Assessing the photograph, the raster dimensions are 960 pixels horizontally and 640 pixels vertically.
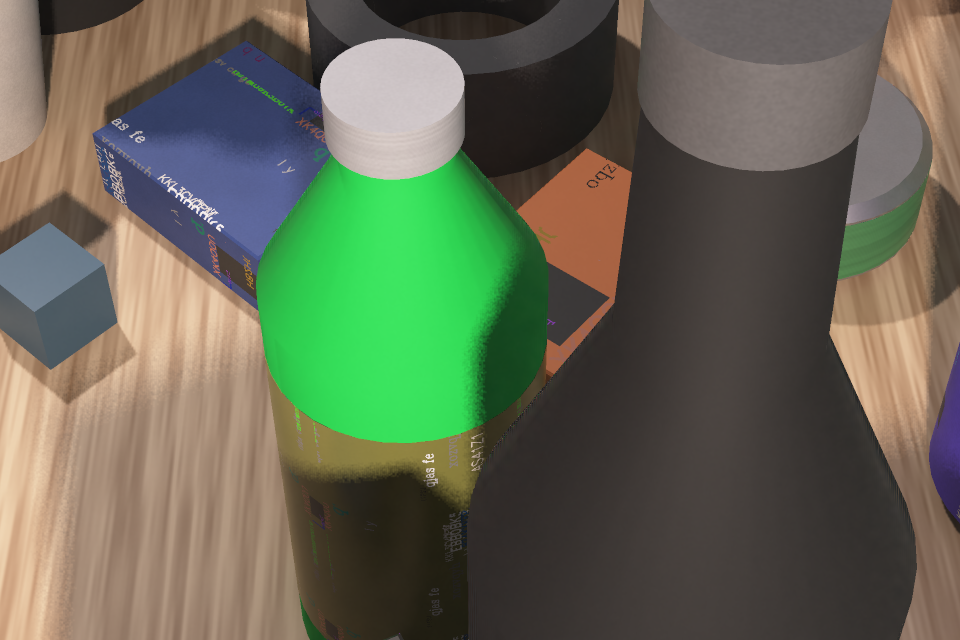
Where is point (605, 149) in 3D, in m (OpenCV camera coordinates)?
(0.045, -0.061, 0.642)

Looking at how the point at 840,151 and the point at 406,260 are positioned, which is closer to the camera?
the point at 840,151

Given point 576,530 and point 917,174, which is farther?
point 917,174

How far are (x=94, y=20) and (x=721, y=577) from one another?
483mm

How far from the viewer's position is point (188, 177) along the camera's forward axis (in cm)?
59.2

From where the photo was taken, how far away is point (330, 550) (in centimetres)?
45.1

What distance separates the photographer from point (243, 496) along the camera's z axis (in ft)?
1.772

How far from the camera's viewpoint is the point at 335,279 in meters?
0.390

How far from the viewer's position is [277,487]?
1.779ft

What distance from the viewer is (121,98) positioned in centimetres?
66.1

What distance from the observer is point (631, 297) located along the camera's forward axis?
0.252m

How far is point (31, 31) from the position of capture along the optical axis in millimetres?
613

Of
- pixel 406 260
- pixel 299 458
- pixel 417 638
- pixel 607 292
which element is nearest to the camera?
pixel 406 260

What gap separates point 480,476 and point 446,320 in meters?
0.085

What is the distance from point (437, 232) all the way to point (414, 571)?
10.3cm

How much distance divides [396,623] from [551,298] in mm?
132

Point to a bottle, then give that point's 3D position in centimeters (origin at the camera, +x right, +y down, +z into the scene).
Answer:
(395, 347), at (-1.8, 0.6, 39.1)

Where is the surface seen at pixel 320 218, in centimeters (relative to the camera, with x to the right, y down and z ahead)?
(-3.5, -2.2, 39.0)
